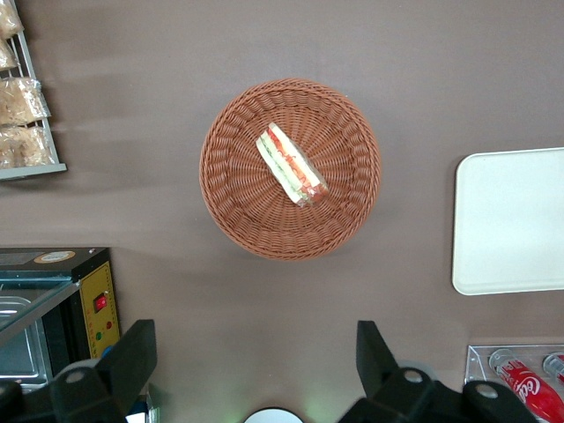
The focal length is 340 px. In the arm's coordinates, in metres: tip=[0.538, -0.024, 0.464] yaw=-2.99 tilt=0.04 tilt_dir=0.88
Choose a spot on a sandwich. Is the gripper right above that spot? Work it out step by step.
Sandwich: pixel (291, 165)
Going straight down, the gripper lands at: (284, 196)
Gap right in the picture ≈ 0.014 m
Gap up in the picture ≈ 0.059 m
Picture right, in the arm's axes = (cos(yaw), sin(yaw)) = (cos(-2.99), sin(-2.99)) = (-0.989, -0.151)
Picture up, in the arm's axes = (-sin(yaw), cos(yaw)) = (0.151, -0.989)
Move = gap right × picture right + gap up × picture up = 0.014 × (-0.989, -0.151) + 0.059 × (0.151, -0.989) = (-0.005, -0.060) m
New position = tip + move = (0.538, -0.024) + (-0.005, -0.060) = (0.533, -0.084) m
Distance to move = √((-0.005)² + (-0.060)²) = 0.060 m
Lined up (within 0.02 m)? 0.060 ≥ 0.02, so no
